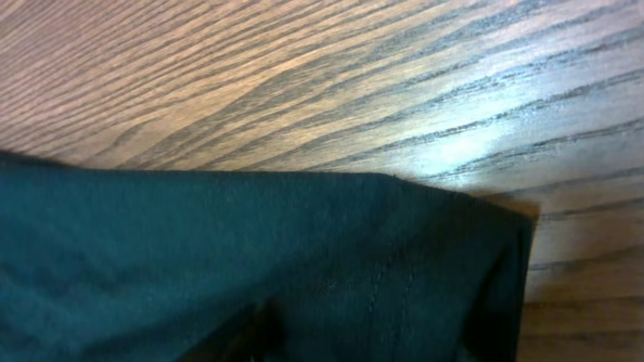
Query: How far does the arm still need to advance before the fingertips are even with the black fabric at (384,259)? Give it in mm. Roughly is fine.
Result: 13 mm
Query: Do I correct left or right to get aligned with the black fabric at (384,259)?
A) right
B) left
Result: A
